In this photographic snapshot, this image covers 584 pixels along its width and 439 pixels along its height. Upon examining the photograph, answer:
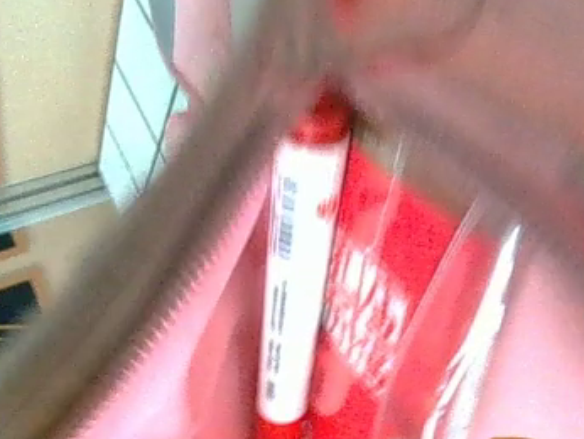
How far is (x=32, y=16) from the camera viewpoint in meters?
0.570

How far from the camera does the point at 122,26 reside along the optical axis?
0.570m

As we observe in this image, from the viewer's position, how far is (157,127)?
57.9cm

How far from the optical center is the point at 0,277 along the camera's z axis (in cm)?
78.1

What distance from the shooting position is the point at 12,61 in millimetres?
610

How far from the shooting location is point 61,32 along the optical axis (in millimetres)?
603

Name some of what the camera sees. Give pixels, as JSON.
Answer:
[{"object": "red-and-white marker", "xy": [302, 301]}, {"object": "clear packet", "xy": [409, 309]}]

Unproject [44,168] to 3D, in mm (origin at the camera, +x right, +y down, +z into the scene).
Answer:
(-294, -61, 797)

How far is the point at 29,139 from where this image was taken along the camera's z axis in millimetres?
730

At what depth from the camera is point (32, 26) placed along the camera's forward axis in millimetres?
581
